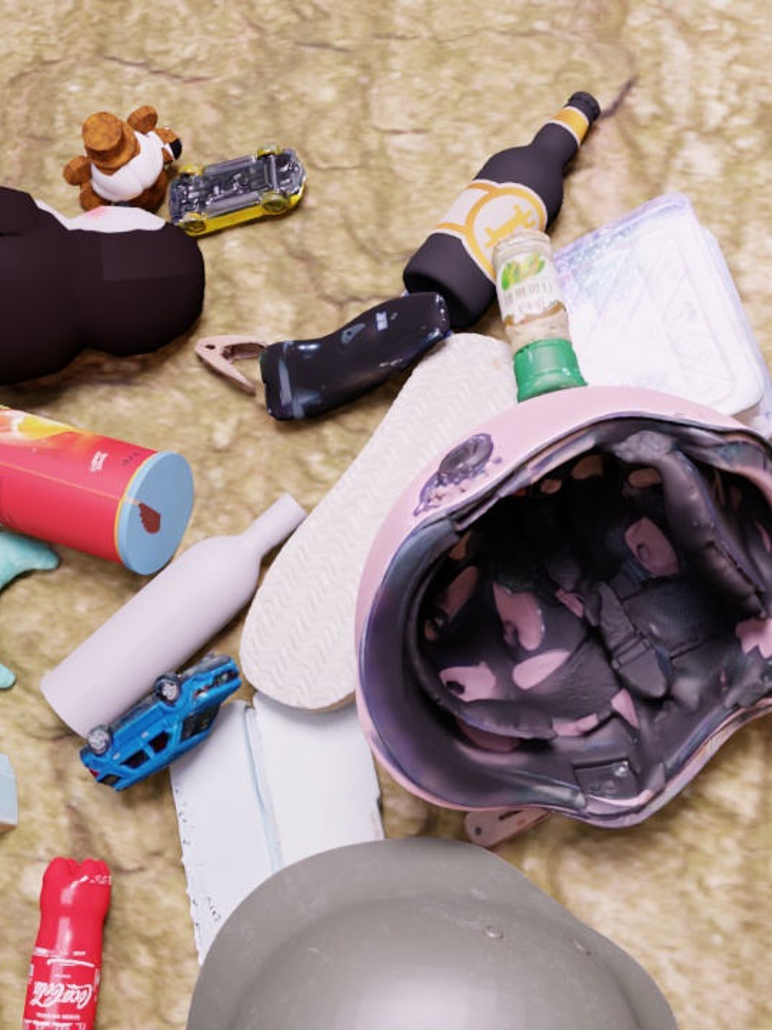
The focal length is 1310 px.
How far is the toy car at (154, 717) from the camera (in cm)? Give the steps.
Edge pixels: (94, 778), (238, 666)
Actual span ≈ 11.0 cm
Span in pixels = sqrt((238 - 94)^2 + (778 - 666)^2) = 182 px
Distance from the camera = focal length * actual span / span in pixels = 1310 * 11.0 / 182 = 79.2 cm
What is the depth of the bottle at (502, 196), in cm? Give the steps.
Edge pixels: (592, 95), (440, 295)
Actual span ≈ 16.5 cm
Span in pixels = sqrt((592 - 440)^2 + (295 - 95)^2) = 251 px
Distance from the camera = focal length * actual span / span in pixels = 1310 * 16.5 / 251 = 86.1 cm
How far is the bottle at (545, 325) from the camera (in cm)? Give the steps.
Edge pixels: (513, 232), (553, 392)
Actual span ≈ 9.9 cm
Span in pixels = sqrt((553 - 513)^2 + (392 - 232)^2) = 165 px
Distance from the camera = focal length * actual span / span in pixels = 1310 * 9.9 / 165 = 78.6 cm
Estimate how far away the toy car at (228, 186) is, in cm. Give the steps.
Edge pixels: (168, 207), (305, 174)
Actual span ≈ 10.1 cm
Span in pixels = sqrt((305 - 168)^2 + (207 - 174)^2) = 141 px
Distance from the camera = focal length * actual span / span in pixels = 1310 * 10.1 / 141 = 93.8 cm
